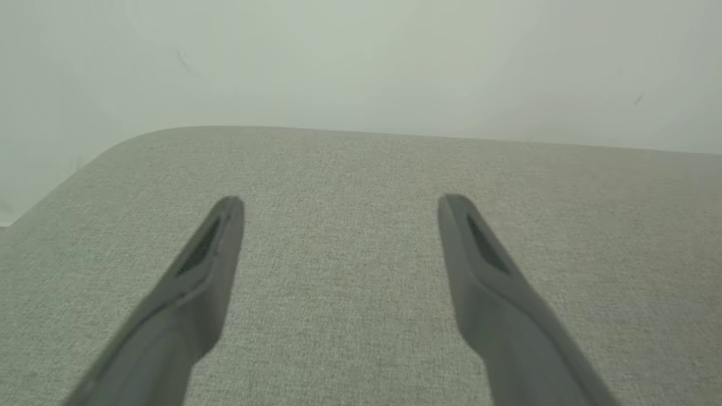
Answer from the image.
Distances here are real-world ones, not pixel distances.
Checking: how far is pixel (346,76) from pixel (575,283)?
42.4 cm
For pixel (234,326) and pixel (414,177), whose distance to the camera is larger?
Pixel (414,177)
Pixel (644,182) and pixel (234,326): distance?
33.2 cm
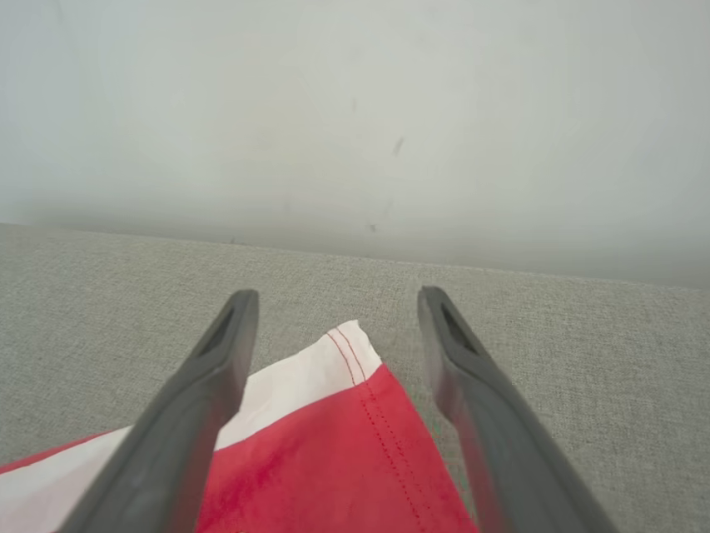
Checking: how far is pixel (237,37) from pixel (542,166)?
25.3 cm
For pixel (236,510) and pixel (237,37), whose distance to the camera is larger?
Pixel (237,37)
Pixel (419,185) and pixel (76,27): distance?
31.8 cm
